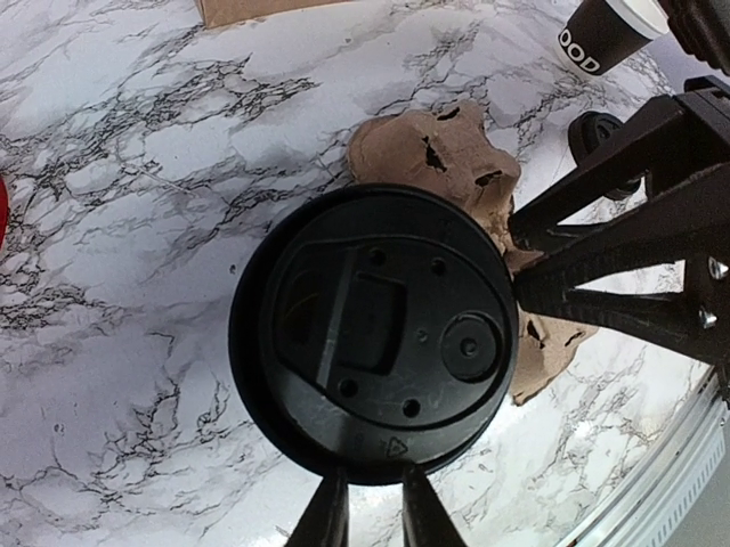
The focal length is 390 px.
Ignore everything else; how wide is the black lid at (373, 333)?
around 81 mm

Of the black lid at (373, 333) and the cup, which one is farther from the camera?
the cup

